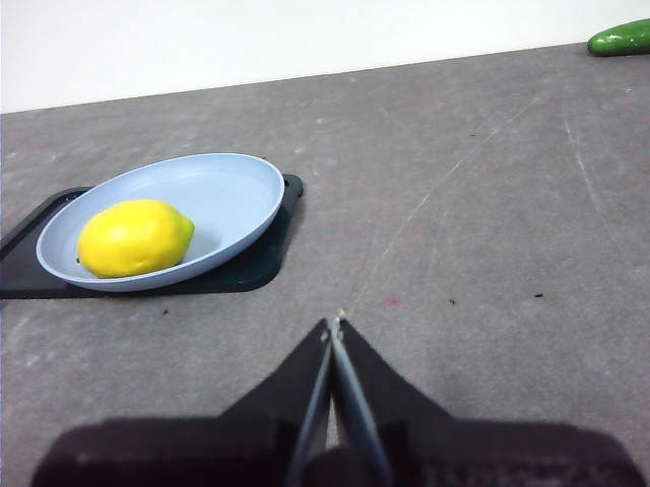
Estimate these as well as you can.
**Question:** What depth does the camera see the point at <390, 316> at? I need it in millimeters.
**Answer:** ~294 mm

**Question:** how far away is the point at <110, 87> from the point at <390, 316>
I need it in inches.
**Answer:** ~28.0 in

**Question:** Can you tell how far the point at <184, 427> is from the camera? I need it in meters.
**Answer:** ~0.056 m

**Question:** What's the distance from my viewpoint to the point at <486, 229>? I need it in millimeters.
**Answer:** ~352 mm

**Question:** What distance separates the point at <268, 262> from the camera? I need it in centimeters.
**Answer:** ~34.5 cm

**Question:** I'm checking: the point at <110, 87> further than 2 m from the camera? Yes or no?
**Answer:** no

